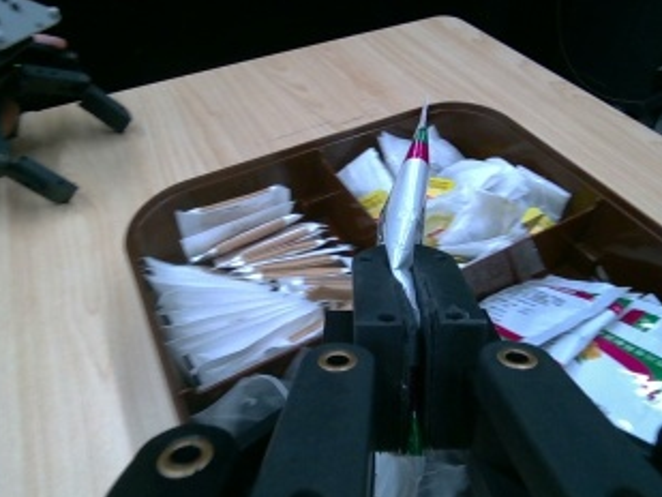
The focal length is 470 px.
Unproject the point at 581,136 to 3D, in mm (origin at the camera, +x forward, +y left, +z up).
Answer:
(405, -226, 101)

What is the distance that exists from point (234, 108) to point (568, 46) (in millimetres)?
1335

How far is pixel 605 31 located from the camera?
1.319 metres

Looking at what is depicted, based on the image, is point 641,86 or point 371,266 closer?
point 371,266

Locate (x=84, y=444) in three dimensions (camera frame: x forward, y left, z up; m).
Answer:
(0.240, 0.123, -0.098)

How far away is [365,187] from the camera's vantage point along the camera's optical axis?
0.988ft

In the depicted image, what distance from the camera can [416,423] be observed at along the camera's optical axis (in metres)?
0.083

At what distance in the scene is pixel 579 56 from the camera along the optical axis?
54.73 inches

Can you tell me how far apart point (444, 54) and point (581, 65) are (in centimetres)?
115.7

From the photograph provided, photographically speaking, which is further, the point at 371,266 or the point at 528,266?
the point at 528,266

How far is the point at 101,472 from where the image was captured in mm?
230

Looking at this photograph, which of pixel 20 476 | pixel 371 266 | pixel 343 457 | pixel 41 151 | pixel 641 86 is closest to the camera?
pixel 343 457

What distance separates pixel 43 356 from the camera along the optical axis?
0.276 meters

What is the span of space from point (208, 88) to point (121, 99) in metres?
0.084

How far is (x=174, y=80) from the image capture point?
491 millimetres

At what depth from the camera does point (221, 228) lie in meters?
0.273

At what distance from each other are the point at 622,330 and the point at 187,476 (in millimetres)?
230
